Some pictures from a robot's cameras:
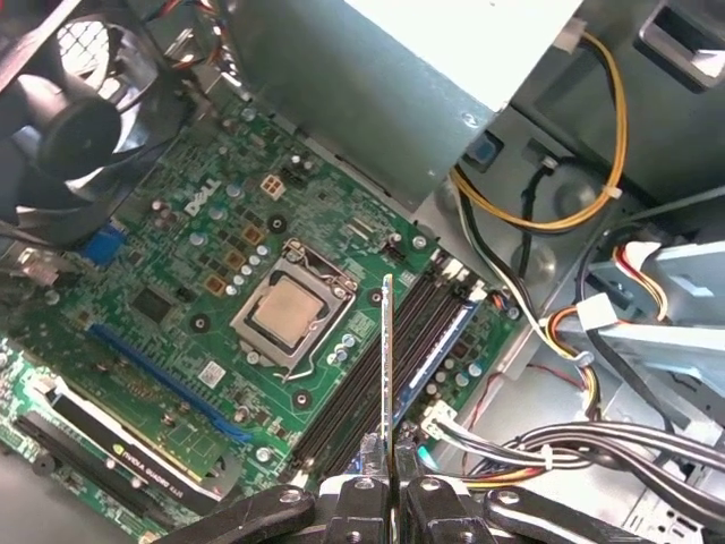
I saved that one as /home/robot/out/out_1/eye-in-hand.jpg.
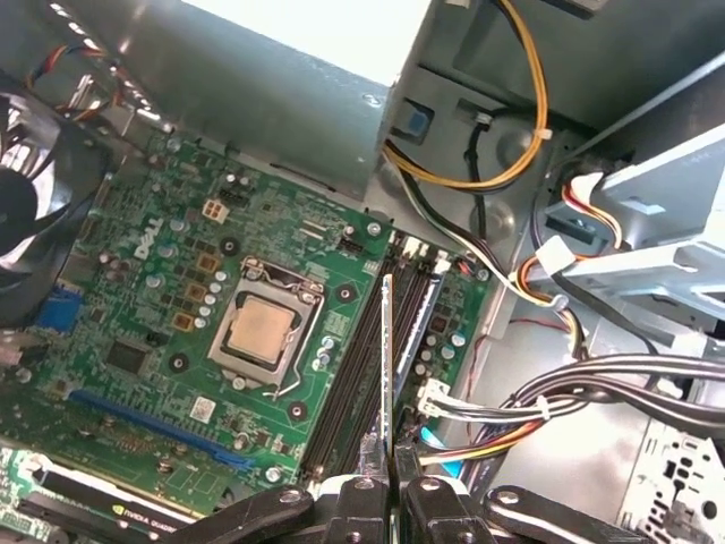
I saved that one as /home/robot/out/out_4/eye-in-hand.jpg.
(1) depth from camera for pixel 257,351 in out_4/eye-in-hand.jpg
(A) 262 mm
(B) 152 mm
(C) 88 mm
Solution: (A) 262 mm
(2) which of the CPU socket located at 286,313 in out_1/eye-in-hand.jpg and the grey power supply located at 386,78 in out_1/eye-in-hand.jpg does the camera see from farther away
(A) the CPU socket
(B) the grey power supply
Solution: (A) the CPU socket
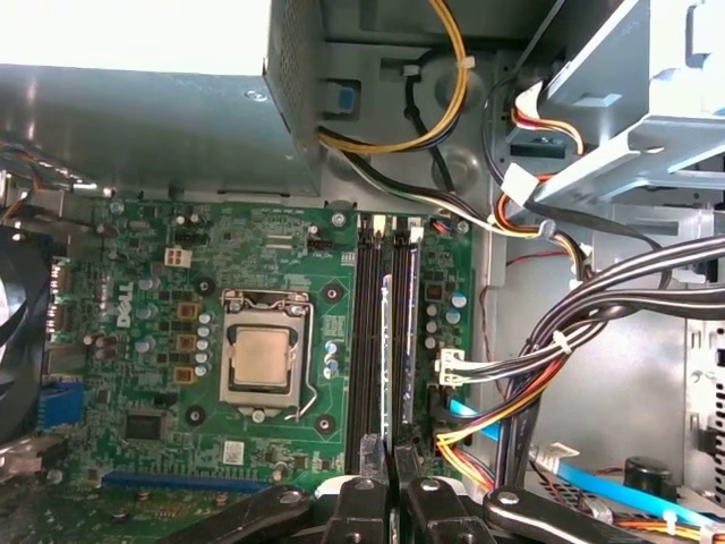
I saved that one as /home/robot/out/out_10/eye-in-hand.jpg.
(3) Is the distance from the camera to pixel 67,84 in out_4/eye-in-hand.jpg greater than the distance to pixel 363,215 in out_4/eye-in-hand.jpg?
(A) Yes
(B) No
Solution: (B) No
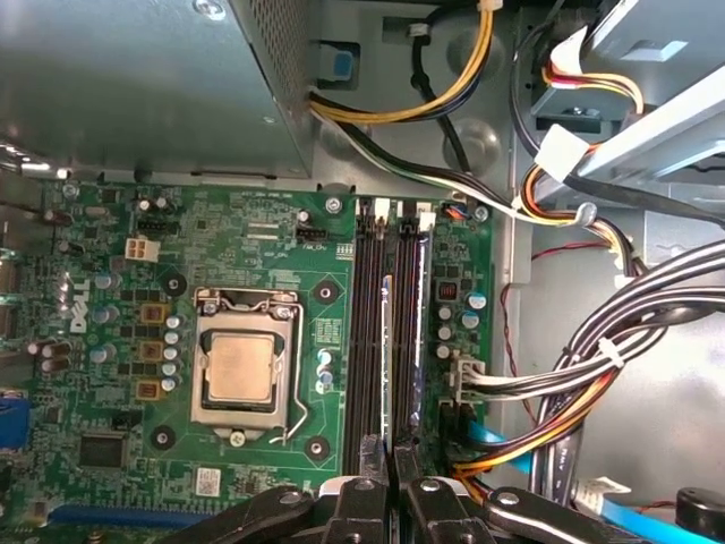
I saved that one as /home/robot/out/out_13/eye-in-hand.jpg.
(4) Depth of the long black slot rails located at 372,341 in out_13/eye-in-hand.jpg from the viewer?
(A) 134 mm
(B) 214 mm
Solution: (B) 214 mm
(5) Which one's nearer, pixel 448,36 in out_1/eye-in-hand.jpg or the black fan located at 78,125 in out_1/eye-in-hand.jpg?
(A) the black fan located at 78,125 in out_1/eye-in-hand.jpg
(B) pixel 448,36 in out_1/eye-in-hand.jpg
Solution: (B) pixel 448,36 in out_1/eye-in-hand.jpg
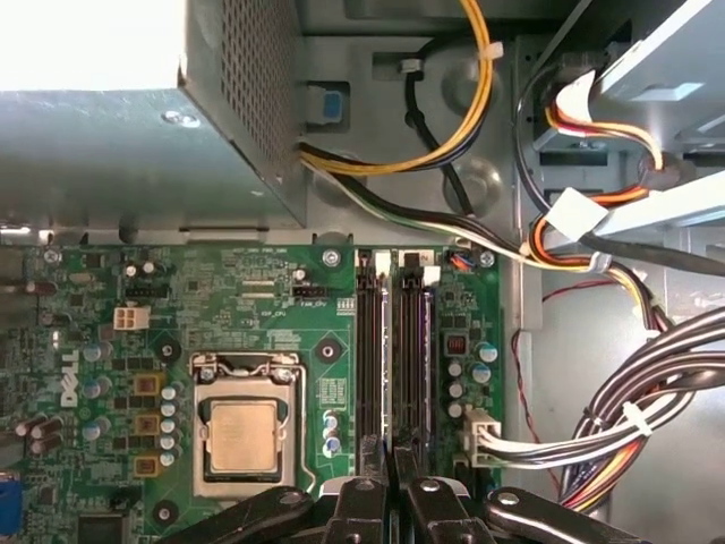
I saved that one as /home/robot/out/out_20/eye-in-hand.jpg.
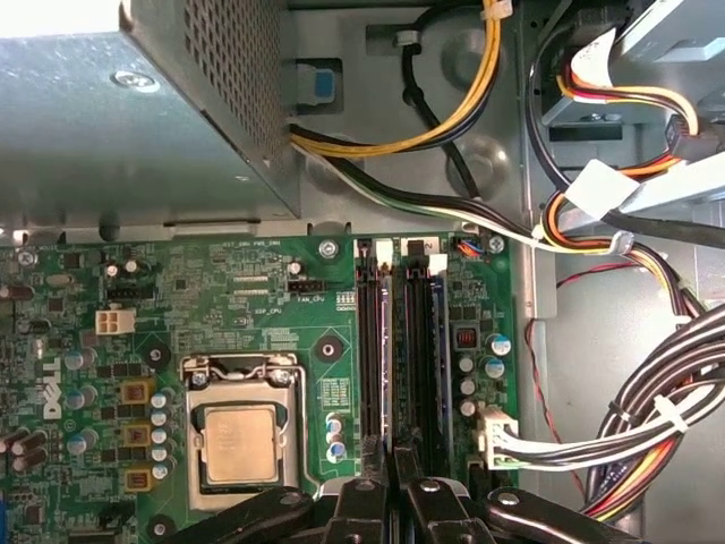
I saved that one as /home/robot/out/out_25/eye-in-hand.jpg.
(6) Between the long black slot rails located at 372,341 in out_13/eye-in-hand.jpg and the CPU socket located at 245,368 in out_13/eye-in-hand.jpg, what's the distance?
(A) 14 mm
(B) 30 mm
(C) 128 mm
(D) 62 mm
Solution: (D) 62 mm
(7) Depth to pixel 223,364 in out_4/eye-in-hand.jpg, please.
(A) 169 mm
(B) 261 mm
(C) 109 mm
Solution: (B) 261 mm
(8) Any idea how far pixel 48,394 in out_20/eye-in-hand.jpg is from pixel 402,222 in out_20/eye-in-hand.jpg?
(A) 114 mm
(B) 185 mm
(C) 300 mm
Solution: (B) 185 mm
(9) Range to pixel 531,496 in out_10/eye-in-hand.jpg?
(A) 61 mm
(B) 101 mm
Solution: (B) 101 mm
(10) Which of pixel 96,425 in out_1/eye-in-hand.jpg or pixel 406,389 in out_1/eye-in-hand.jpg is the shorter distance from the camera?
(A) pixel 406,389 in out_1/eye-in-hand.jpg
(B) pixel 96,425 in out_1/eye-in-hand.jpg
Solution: (B) pixel 96,425 in out_1/eye-in-hand.jpg
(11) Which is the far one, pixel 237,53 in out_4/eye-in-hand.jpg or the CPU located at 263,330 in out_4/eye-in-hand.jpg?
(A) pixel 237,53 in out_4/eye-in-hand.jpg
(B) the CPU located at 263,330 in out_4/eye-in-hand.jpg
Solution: (B) the CPU located at 263,330 in out_4/eye-in-hand.jpg
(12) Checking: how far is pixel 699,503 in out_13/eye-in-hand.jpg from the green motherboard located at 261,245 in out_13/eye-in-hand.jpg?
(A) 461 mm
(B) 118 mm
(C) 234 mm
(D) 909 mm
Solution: (C) 234 mm
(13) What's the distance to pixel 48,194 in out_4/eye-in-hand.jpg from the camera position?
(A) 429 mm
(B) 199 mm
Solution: (B) 199 mm
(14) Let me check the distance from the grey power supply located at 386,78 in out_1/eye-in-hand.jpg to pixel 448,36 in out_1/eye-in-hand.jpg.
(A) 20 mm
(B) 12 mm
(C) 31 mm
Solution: (C) 31 mm
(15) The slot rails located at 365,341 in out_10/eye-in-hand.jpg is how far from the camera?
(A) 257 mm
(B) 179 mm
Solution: (A) 257 mm
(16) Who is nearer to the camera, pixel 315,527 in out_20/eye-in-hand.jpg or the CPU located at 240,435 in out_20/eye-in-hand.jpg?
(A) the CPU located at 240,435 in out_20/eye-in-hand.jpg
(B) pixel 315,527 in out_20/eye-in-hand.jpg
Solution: (B) pixel 315,527 in out_20/eye-in-hand.jpg
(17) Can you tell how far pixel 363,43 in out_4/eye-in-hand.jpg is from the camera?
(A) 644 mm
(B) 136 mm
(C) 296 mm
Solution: (B) 136 mm
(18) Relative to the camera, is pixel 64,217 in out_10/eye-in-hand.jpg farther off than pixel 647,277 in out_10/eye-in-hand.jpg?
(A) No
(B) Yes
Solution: (B) Yes
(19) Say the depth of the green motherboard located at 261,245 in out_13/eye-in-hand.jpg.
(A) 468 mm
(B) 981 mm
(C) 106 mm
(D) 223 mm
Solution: (D) 223 mm
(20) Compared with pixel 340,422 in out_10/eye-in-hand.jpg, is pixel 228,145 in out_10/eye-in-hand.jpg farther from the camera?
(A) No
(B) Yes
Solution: (A) No
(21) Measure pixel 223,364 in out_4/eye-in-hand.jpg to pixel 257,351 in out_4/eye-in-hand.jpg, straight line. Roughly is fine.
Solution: 21 mm
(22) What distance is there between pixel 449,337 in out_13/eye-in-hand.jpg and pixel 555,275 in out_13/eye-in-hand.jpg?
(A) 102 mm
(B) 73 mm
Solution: (B) 73 mm
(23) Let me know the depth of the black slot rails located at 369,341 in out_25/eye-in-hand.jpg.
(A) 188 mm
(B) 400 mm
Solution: (A) 188 mm
